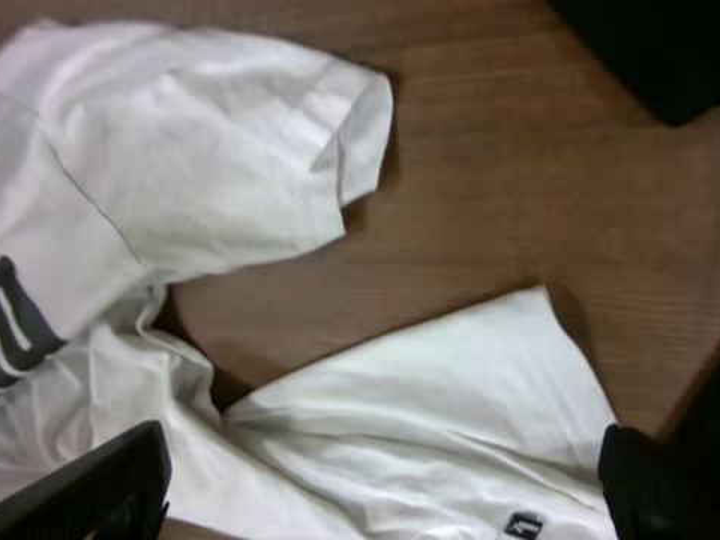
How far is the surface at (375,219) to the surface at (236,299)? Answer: 9.8 centimeters
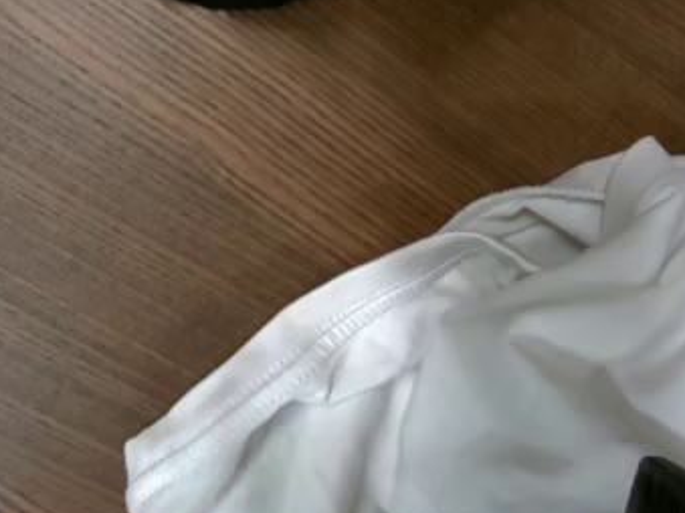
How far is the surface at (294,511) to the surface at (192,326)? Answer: 6.6 centimeters
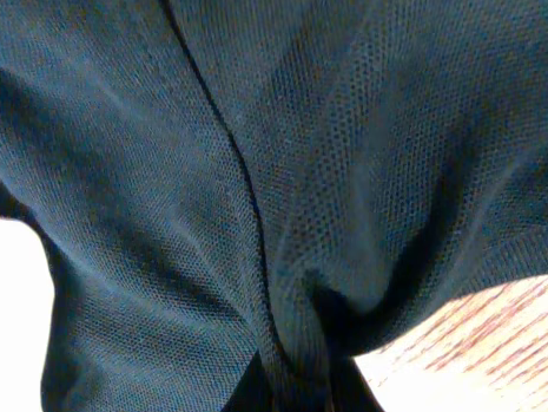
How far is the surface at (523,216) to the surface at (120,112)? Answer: 11.1 centimeters
